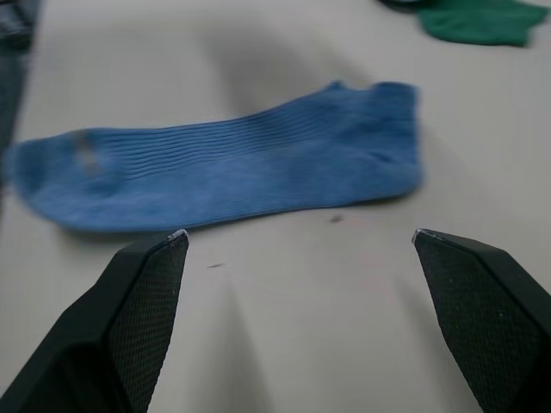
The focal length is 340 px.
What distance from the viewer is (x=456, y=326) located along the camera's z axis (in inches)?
3.13

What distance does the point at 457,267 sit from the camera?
0.080 m

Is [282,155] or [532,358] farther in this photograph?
[282,155]

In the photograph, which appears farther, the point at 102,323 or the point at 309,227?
the point at 309,227

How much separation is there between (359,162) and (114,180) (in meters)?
0.126

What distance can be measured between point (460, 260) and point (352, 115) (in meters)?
0.130

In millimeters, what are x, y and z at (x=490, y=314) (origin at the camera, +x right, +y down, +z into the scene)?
(44, 22, 68)

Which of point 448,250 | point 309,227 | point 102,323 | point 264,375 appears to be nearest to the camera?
point 102,323

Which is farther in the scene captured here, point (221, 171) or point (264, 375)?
point (221, 171)

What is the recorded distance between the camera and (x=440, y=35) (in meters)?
0.281

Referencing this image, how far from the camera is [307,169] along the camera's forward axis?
0.180 metres

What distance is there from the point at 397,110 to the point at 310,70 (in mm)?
80

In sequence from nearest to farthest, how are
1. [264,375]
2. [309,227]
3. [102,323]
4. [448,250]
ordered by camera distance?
[102,323], [448,250], [264,375], [309,227]

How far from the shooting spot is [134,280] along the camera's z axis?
0.066 meters

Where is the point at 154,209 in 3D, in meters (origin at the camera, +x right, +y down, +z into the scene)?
(-0.057, 0.002, 0.161)

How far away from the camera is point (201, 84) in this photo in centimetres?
23.6

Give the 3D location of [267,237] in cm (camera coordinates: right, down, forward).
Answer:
(-0.3, 1.5, 15.7)

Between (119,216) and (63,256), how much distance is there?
30 mm

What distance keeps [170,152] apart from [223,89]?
7.7 centimetres

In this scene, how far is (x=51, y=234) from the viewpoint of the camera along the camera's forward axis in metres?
0.158

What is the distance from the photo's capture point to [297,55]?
0.849 feet

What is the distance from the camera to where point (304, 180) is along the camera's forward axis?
0.175 meters

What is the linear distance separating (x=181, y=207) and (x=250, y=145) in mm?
55
